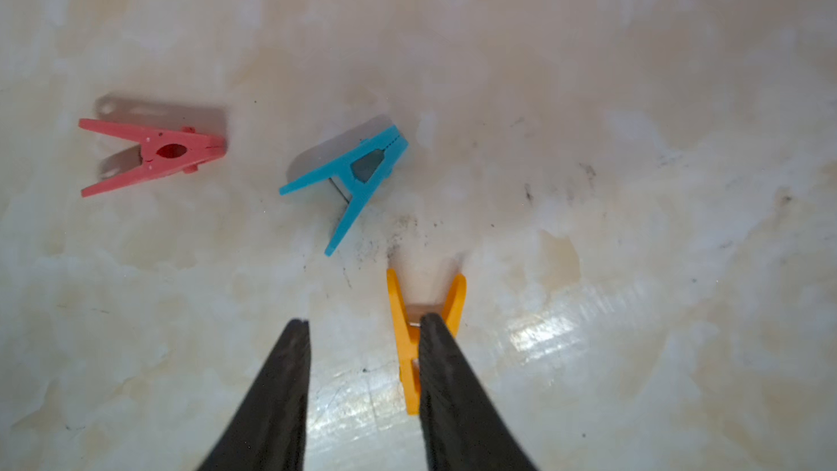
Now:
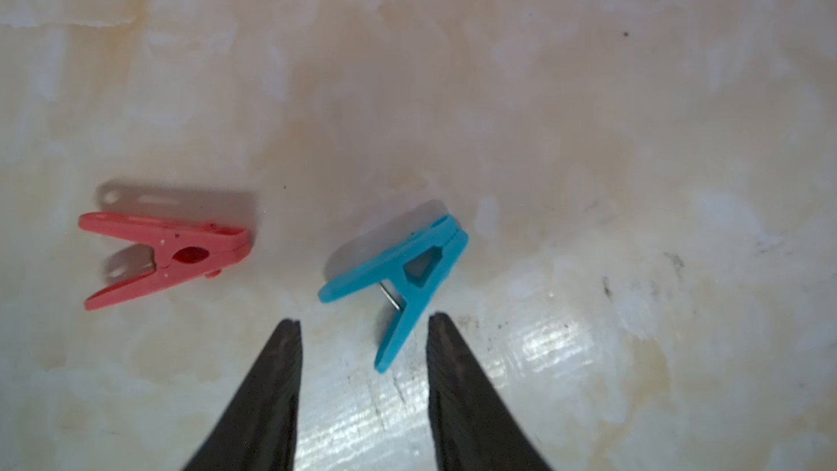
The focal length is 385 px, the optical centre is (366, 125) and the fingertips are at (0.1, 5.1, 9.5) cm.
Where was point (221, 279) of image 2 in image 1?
[198, 178]
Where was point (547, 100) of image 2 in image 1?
[482, 30]
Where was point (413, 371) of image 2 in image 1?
[360, 262]
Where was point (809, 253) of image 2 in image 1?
[704, 166]
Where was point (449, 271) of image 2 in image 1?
[390, 171]
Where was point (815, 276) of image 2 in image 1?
[709, 185]
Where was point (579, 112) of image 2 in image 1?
[509, 40]
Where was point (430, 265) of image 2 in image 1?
[374, 166]
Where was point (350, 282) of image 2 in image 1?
[305, 178]
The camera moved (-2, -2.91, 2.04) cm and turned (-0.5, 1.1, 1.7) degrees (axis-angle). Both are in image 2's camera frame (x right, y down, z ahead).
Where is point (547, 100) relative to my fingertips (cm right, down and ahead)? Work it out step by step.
Same point in image 1: (482, 30)
Lens distortion: small
Without the rotation = (482, 30) rotated by (0.5, -1.1, -1.7) degrees = (471, 24)
Shift in x = 471 - 547 = -76 px
Pixels from centre = 471 - 366 = 105 px
Depth = (focal length * move right - pixels from centre * move ahead) / shift = (385 * (-2) - 105 * 2.04) / (-76) = (-770 - 214.2) / (-76) = -984.2 / (-76) = 13.0 cm
Right of the camera = (x - centre x) * depth / focal length = (547 - 366) * 13.0 / 385 = 6.1 cm
Down from the camera = (y - centre y) * depth / focal length = (100 - 125) * 13.0 / 385 = -0.8 cm
From the fingertips = (right, down, depth) - fingertips = (6.1, -0.8, 13.0) - (0.1, 5.1, 9.5) = (6.0, -5.9, 3.5) cm
If I closed now, would that point be between the fingertips? no
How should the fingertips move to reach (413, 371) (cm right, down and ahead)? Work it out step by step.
Same point in image 1: (360, 262)
Lens distortion: small
Without the rotation = (360, 262) rotated by (0.5, -1.1, -1.7) degrees = (357, 259)
Shift in y = 259 - 371 = -112 px
Pixels from centre = 259 - 125 = 134 px
Depth = (focal length * move down - pixels from centre * move ahead) / shift = (385 * (-2.91) - 134 * 2.04) / (-112) = (-1120.35 - 273.36) / (-112) = -1393.71 / (-112) = 12.4 cm
Right of the camera ~ 1.5 cm
Down from the camera ~ 7.4 cm
From the fingertips = (right, down, depth) - fingertips = (1.5, 7.4, 12.4) - (0.1, 5.1, 9.5) = (1.4, 2.3, 2.9) cm
If I closed now, would that point be between the fingertips? no
